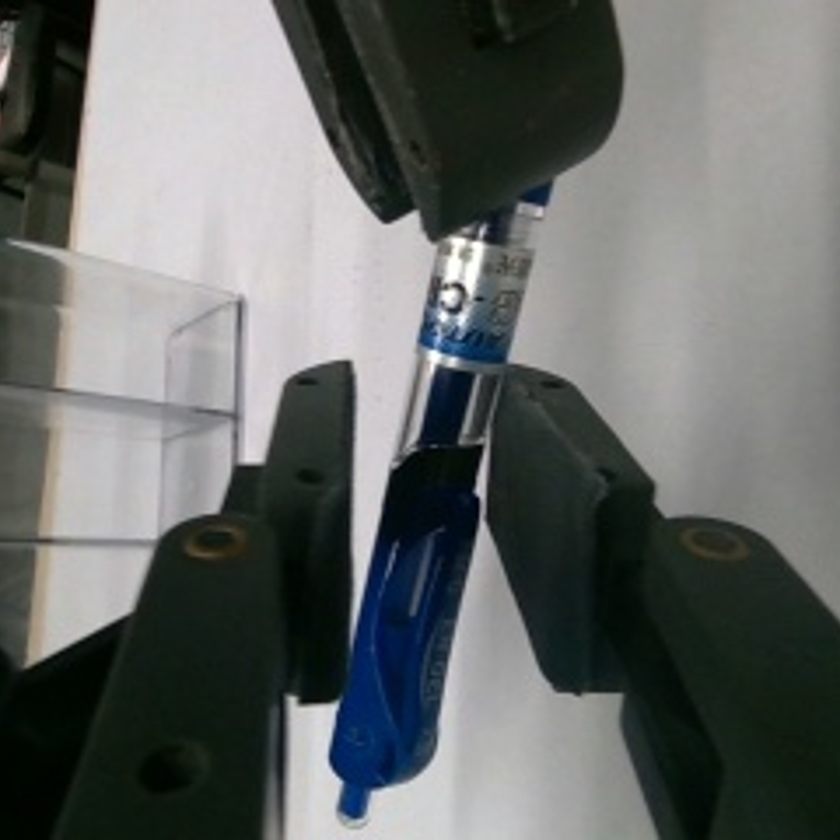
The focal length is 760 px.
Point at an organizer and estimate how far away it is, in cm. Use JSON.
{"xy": [43, 421], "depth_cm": 20.7}
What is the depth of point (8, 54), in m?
1.924
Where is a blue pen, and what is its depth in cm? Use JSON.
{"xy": [383, 743], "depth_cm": 10.9}
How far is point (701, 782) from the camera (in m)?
0.055
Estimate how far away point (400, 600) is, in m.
0.103
